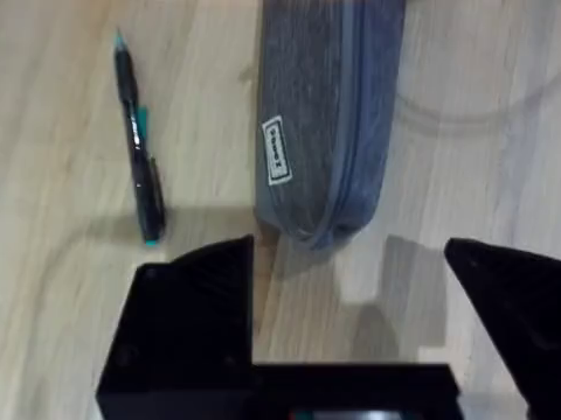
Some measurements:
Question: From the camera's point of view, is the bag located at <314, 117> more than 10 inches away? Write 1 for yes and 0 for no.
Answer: 0

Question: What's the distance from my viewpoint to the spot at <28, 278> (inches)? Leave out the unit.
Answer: 10.3

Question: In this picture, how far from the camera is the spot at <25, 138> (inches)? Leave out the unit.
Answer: 10.7

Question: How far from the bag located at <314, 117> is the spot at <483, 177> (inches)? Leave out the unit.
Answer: 6.0

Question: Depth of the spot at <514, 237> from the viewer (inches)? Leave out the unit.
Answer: 11.8

